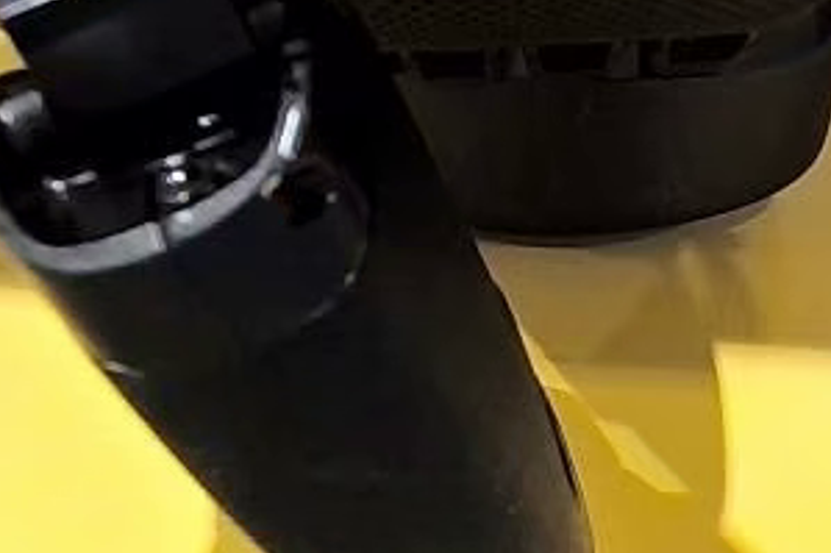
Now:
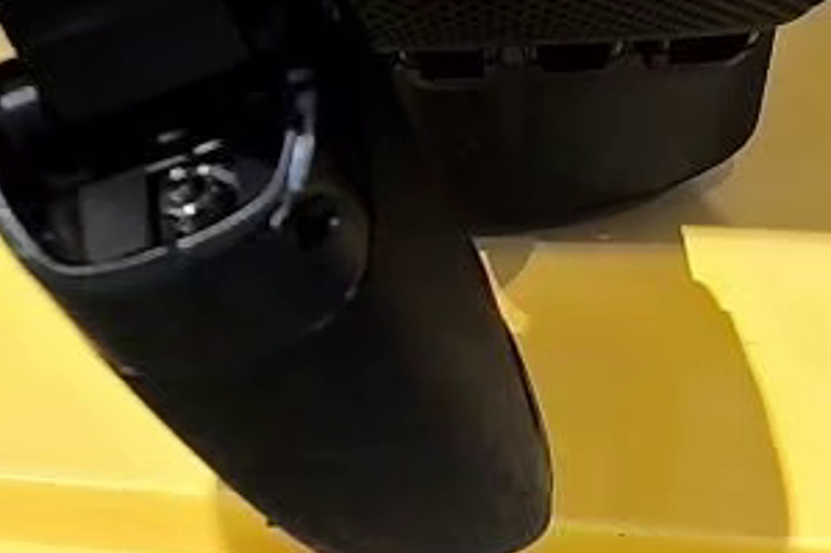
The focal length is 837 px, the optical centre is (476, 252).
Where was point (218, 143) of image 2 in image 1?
on the gripper
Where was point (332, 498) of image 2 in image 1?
on the gripper
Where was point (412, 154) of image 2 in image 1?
on the gripper
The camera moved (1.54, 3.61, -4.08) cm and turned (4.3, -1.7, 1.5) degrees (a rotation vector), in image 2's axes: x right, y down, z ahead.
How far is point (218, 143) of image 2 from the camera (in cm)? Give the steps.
Same point in image 1: it moves with the camera, so can't triangulate
Estimated depth ≈ 5.5 cm
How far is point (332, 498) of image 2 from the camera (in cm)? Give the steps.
Same point in image 1: it moves with the camera, so can't triangulate
Estimated depth ≈ 6.7 cm
